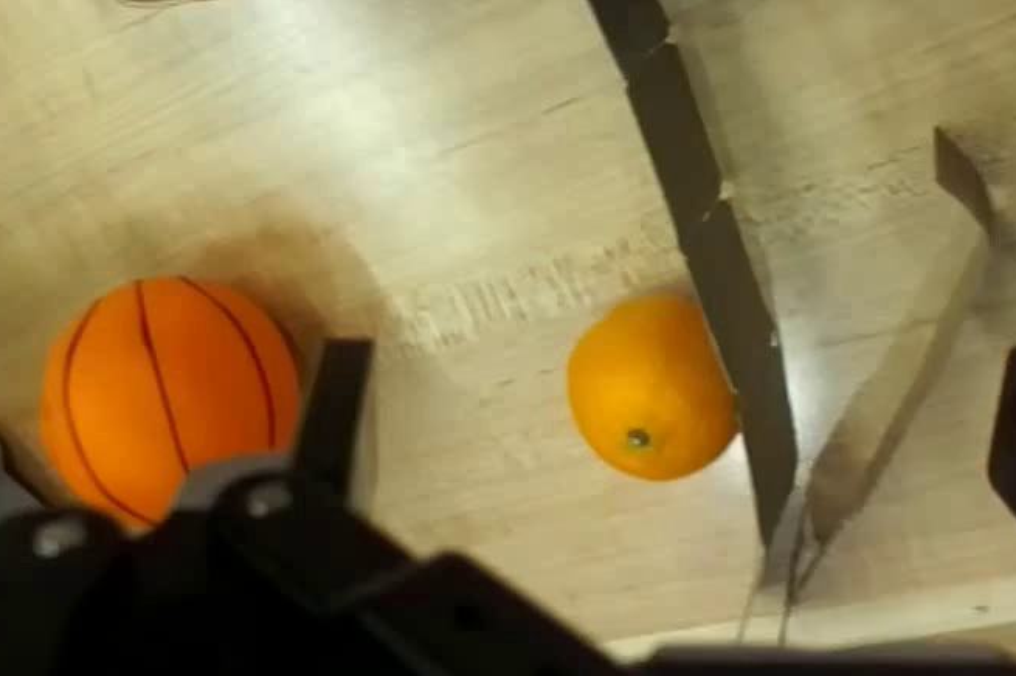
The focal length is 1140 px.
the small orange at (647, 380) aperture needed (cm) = 5
